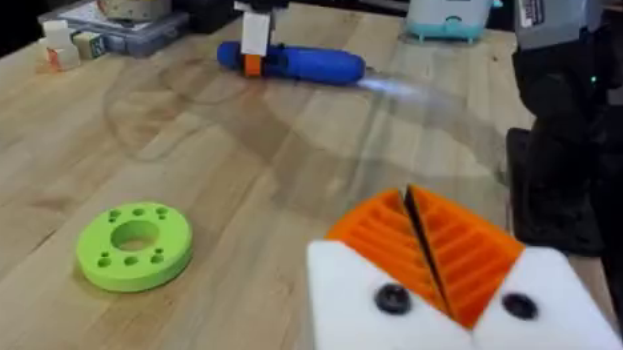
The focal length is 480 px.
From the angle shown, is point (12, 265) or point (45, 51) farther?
point (45, 51)

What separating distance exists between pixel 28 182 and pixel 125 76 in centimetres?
24.8

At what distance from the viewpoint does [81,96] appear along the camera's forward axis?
60.1 cm

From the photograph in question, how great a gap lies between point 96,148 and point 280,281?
0.269 m

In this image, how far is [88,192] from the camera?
1.471 feet

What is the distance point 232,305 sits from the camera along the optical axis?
1.158ft

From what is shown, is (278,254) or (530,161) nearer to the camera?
(278,254)

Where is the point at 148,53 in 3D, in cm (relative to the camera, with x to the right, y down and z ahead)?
(-24.3, -18.0, 71.4)

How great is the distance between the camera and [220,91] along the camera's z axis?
0.639 m

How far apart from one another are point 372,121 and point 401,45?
0.899 feet

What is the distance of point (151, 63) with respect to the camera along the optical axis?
2.288ft

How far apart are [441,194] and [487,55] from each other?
41.6cm

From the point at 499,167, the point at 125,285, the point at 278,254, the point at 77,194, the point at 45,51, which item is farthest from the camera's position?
the point at 45,51

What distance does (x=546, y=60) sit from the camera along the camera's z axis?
420mm

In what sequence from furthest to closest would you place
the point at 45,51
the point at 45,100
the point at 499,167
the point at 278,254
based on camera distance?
the point at 45,51 > the point at 45,100 > the point at 499,167 > the point at 278,254

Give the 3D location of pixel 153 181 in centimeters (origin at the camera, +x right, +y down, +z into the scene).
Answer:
(-15.5, 0.7, 46.9)

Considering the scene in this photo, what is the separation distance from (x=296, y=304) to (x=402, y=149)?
25.1 centimetres

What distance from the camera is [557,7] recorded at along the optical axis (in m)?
0.400

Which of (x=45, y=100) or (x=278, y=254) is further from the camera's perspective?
(x=45, y=100)

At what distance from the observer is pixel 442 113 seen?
0.624 m

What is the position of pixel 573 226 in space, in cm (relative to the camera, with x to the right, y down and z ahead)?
(23.0, 4.6, 43.9)

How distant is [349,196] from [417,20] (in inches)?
18.51

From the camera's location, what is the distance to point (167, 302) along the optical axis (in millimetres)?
350
